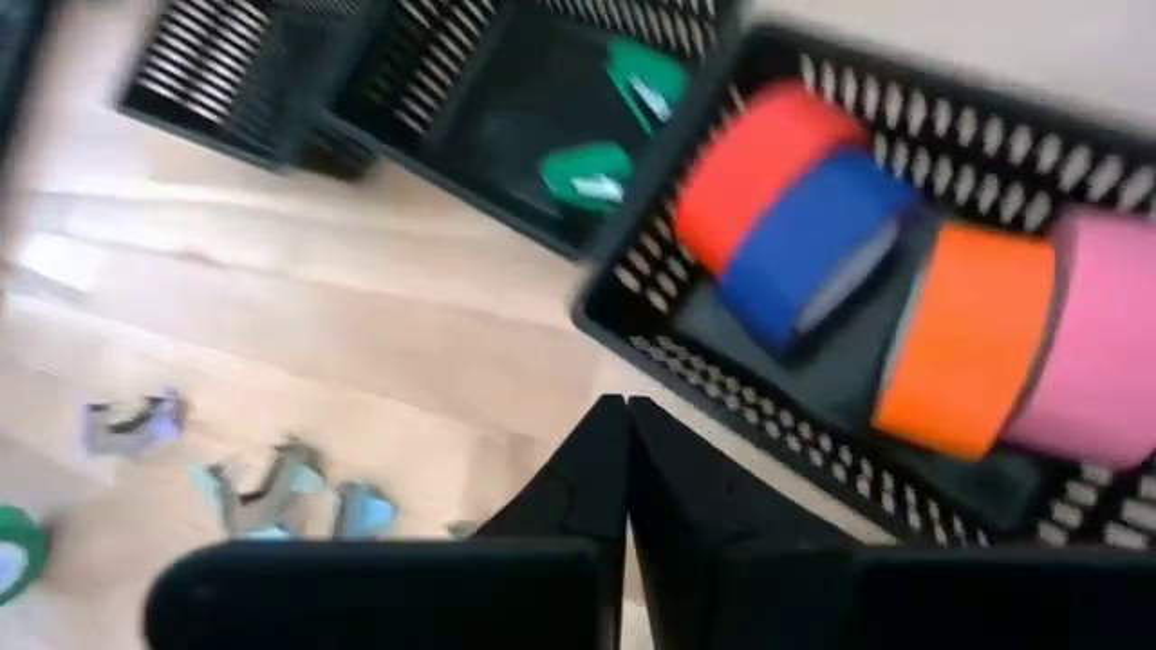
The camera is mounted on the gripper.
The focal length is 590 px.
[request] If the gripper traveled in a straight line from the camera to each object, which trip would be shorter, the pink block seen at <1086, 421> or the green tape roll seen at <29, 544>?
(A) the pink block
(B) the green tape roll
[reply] (A) the pink block
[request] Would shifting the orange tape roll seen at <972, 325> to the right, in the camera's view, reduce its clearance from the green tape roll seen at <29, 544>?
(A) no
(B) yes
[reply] (A) no
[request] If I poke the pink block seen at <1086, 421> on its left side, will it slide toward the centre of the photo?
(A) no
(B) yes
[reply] (A) no
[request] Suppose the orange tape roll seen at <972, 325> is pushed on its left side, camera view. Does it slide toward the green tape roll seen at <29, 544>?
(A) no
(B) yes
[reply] (A) no
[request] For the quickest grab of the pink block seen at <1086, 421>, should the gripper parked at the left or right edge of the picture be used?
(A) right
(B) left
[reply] (A) right
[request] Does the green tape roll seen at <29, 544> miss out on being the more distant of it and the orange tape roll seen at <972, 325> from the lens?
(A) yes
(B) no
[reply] (B) no
